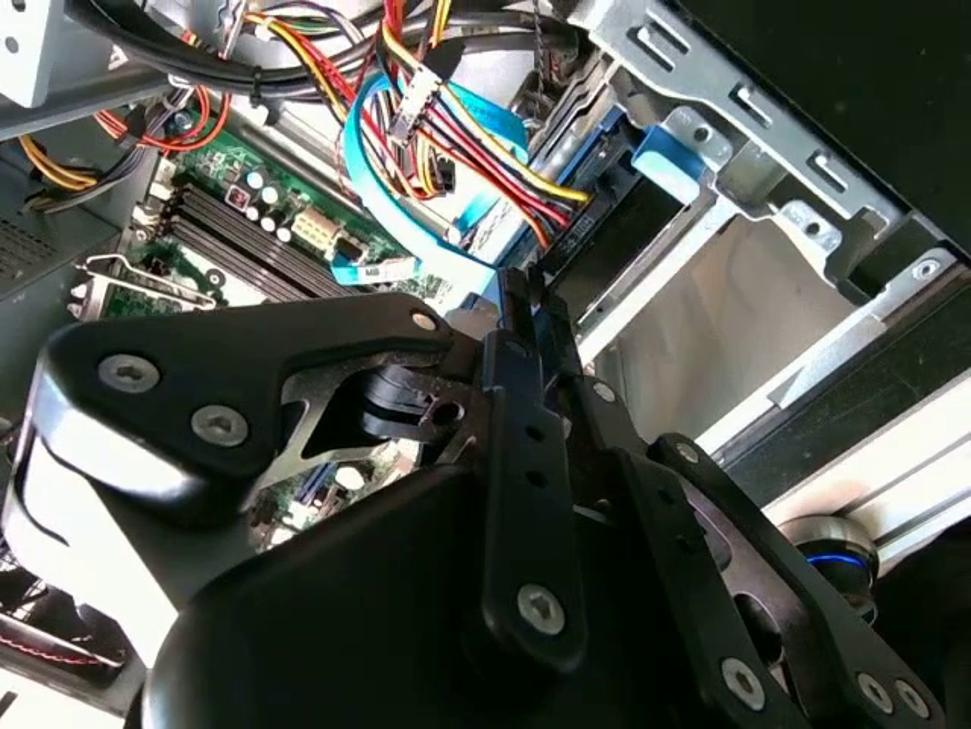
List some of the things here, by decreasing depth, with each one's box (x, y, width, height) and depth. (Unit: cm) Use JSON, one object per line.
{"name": "green circuit board", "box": [102, 287, 80, 30], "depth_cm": 35.8}
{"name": "black memory slot", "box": [167, 216, 146, 86], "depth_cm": 33.1}
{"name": "black memory slot", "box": [170, 211, 150, 87], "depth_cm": 31.6}
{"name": "black memory slot", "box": [174, 185, 178, 113], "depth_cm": 31.4}
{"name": "green circuit board", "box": [176, 132, 232, 131], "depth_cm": 30.3}
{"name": "multicolored wire bundle", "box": [20, 87, 211, 127], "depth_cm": 27.8}
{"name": "black cable", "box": [331, 26, 247, 45], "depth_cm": 22.1}
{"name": "black cable", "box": [65, 0, 468, 99], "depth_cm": 20.2}

